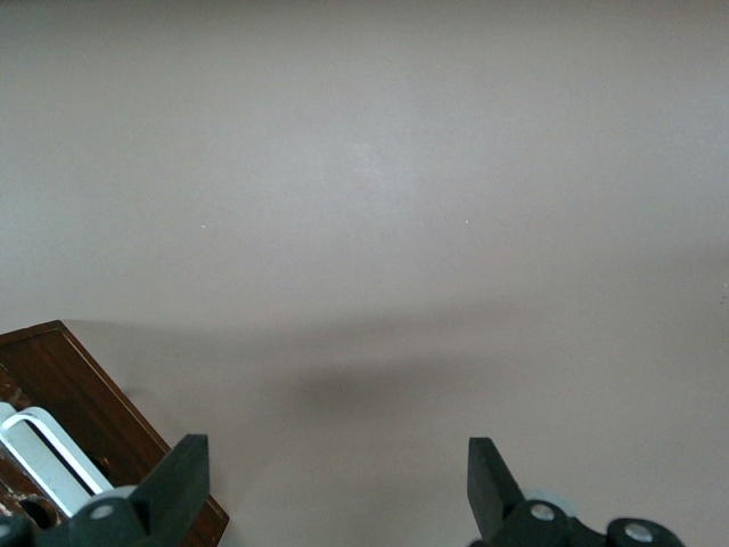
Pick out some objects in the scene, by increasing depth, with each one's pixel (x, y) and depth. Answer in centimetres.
1. white metal handle: [32, 435], 42.4 cm
2. dark brown wooden board: [44, 366], 52.2 cm

